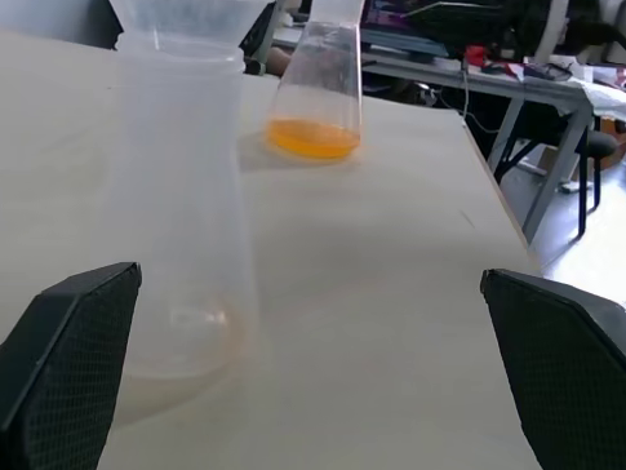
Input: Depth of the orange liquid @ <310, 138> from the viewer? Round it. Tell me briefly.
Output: Its depth is about 18 inches.
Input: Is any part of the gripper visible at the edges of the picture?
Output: Yes, its dark fingers show at the left and right edges.
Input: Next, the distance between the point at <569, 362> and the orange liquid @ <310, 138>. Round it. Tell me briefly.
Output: Around 16 inches, point to point.
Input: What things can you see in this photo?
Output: I can see a tall translucent container, a flask with orange liquid, a pale tabletop, two dark gripper fingers, and a cluttered desk in the background.
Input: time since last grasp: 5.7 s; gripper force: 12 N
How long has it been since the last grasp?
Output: 5.7 s
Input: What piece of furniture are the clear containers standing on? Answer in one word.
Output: Table
